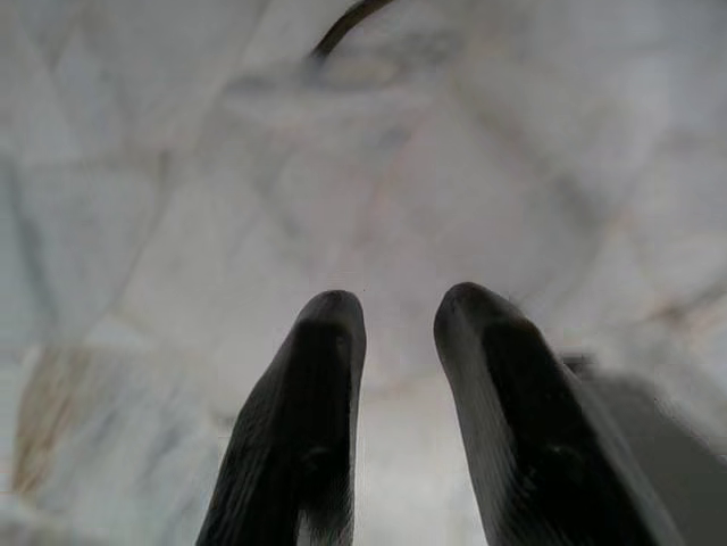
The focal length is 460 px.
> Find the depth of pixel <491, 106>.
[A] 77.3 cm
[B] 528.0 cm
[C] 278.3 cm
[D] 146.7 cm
[A] 77.3 cm
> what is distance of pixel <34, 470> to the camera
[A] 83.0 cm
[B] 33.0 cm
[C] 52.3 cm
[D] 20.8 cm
[A] 83.0 cm
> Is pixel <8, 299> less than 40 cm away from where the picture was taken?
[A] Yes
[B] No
[B] No
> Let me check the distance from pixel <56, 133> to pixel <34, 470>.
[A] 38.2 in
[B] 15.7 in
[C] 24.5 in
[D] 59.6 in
[C] 24.5 in
